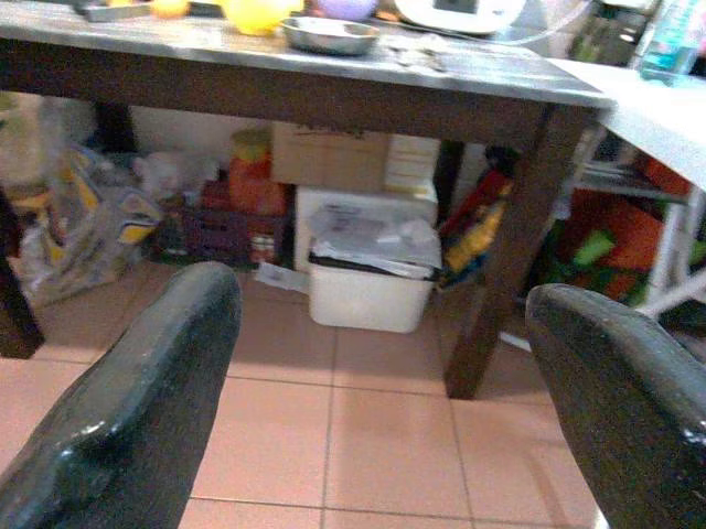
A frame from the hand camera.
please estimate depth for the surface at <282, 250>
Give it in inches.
53.5 inches
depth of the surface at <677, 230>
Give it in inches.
28.8 inches
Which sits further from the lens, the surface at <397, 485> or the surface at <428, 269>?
The surface at <428, 269>
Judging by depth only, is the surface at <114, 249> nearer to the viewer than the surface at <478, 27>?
No
